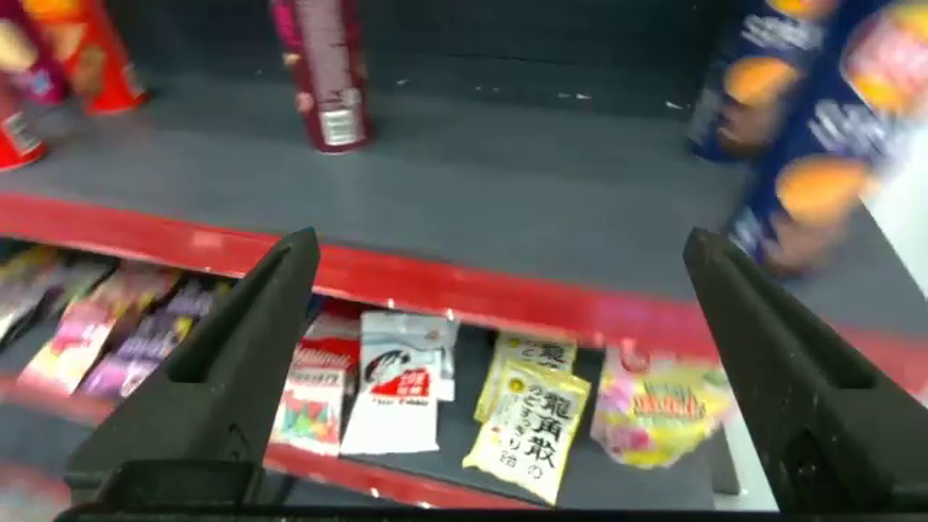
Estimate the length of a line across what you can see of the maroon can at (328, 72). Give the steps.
Real span ≈ 6.2 cm
Edge pixels: (293, 79), (363, 66)
Apparent span = √((363 - 293)² + (79 - 66)²) = 71 px
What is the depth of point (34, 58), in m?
0.561
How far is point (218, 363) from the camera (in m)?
0.083
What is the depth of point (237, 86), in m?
0.605
